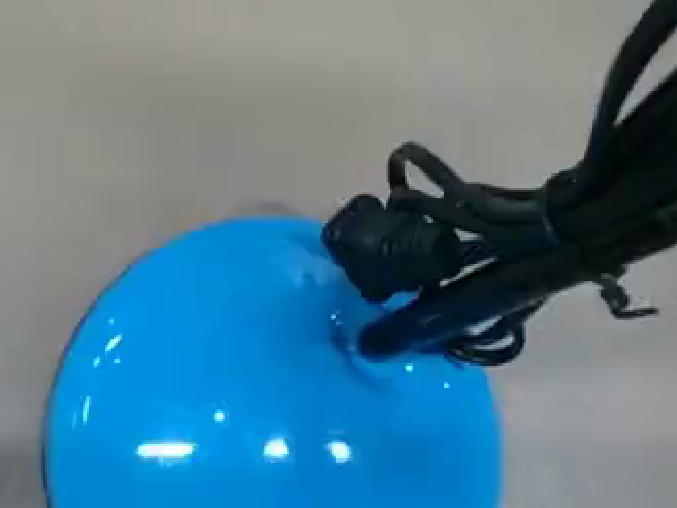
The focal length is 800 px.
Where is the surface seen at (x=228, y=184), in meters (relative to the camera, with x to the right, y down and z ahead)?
(-0.036, -0.022, 0.257)

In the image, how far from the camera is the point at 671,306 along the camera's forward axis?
1.020 ft

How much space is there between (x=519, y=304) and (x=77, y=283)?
126mm

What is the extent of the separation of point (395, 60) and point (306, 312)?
0.105 meters

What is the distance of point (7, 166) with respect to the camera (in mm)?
232

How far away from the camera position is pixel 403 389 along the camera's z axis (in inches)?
9.86

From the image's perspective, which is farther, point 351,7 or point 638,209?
point 351,7

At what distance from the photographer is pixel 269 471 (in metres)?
0.231

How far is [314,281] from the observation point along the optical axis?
24.6 centimetres

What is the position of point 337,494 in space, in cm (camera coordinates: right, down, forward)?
(0.0, 7.2, 23.5)

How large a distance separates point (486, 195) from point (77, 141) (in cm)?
13.1

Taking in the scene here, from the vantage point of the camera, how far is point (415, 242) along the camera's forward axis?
0.193 meters

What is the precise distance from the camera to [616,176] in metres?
0.141

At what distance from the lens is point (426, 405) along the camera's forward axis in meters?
0.252

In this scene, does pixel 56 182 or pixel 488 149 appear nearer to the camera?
pixel 56 182

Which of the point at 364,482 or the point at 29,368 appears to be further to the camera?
the point at 364,482

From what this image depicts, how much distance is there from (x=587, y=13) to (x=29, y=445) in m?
0.264
